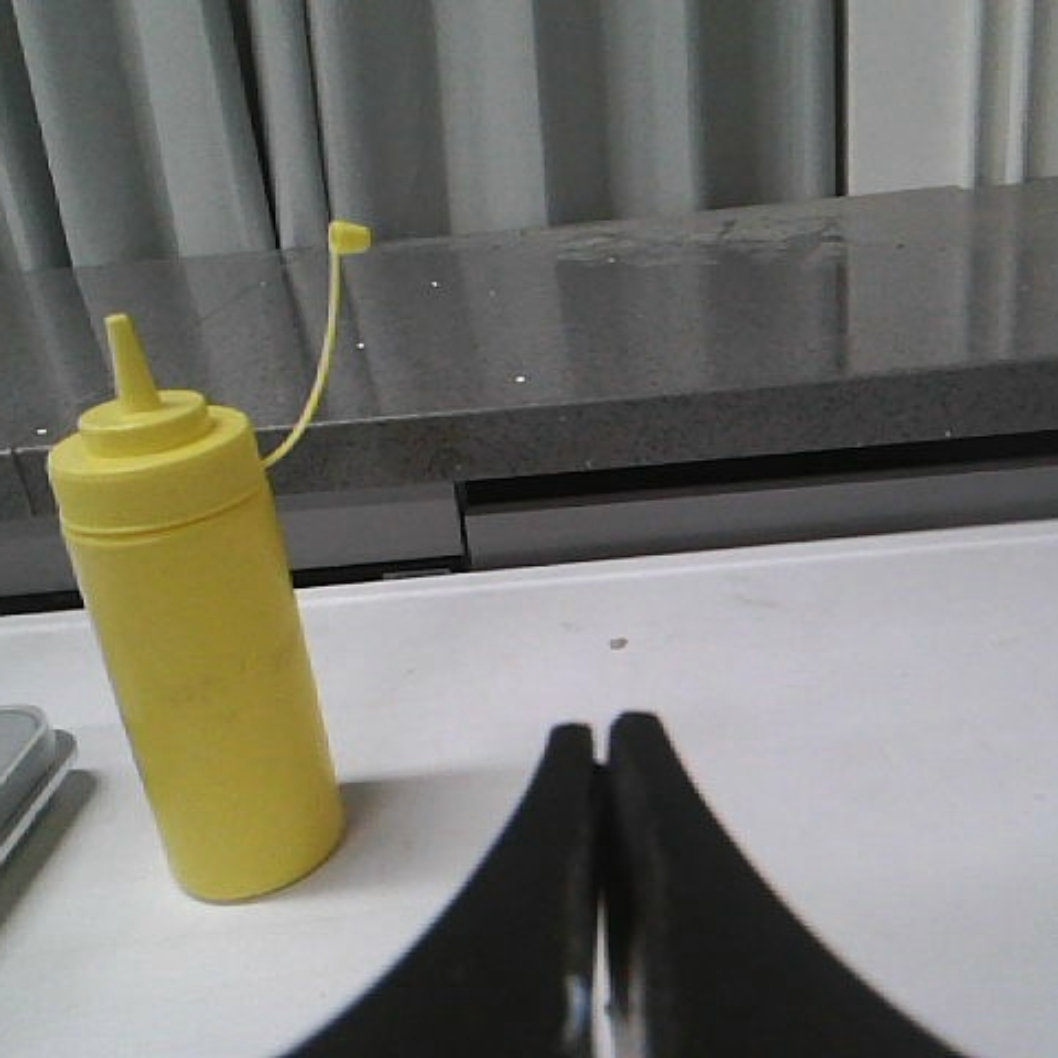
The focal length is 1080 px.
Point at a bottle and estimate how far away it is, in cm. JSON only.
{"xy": [173, 534], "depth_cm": 33.0}
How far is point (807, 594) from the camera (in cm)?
55.0
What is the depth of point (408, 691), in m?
0.504
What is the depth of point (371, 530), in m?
0.609
